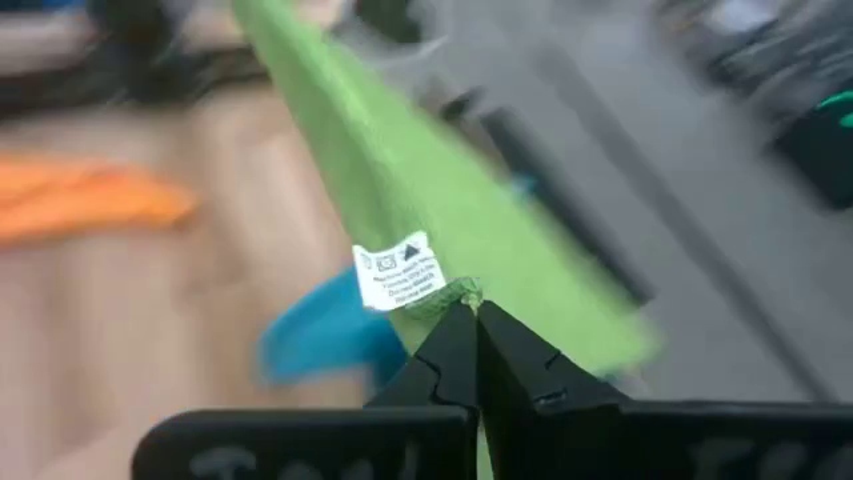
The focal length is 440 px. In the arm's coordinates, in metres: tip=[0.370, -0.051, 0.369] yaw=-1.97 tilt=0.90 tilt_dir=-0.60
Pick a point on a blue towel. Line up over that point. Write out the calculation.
Blue towel: at (329, 335)
Where the gripper would land: (347, 444)
Gap right in the picture ≈ -0.029 m
Gap up in the picture ≈ 0.108 m
Picture right, in the arm's axes = (cos(yaw), sin(yaw)) = (cos(-1.97), sin(-1.97)) = (-0.389, -0.921)
Picture up, in the arm's axes = (-sin(yaw), cos(yaw)) = (0.921, -0.389)
Move = gap right * picture right + gap up * picture up = -0.029 * (-0.389, -0.921) + 0.108 * (0.921, -0.389) = (0.111, -0.015) m
New position = tip + move = (0.370, -0.051) + (0.111, -0.015) = (0.481, -0.066) m
Length of the move = sqrt(0.111^2 + (-0.015)^2) = 0.112 m
Already lined up (within 0.02 m)? 0.112 >= 0.02, so no
